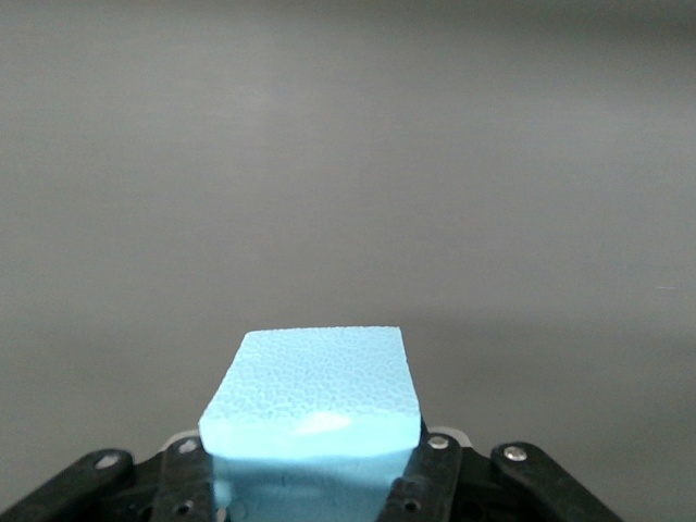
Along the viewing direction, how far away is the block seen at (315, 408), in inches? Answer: The block seen at (315, 408) sits about 4.3 in away.
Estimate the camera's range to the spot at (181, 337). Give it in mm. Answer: 562 mm from the camera.
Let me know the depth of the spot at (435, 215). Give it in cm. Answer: Close to 54.1 cm.
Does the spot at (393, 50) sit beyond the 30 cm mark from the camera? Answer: yes
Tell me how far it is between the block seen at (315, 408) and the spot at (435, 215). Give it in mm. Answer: I get 458 mm.
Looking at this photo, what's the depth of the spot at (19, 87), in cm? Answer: Close to 51.1 cm.
